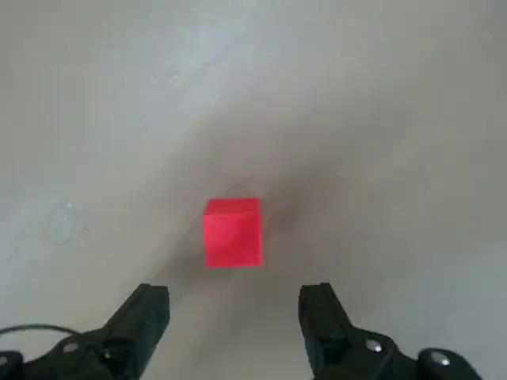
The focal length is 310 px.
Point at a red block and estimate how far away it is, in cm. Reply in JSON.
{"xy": [231, 221], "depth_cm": 18.3}
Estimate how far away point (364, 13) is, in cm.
18.8
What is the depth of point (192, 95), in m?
0.196
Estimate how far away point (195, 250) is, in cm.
22.3
